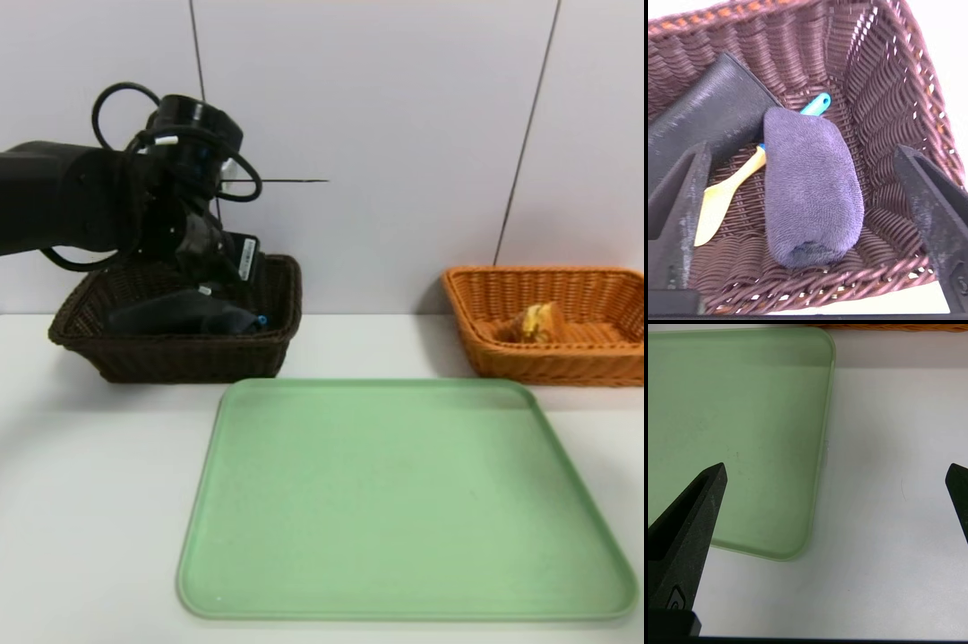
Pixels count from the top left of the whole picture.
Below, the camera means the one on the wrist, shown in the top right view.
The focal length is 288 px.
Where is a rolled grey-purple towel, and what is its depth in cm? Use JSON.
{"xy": [811, 191], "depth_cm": 18.2}
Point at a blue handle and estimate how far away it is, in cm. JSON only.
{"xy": [817, 105], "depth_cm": 26.2}
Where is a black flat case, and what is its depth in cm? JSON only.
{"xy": [673, 142], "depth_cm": 21.8}
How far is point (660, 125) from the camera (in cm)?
21.8
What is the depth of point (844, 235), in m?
0.17
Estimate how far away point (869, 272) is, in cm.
15.9
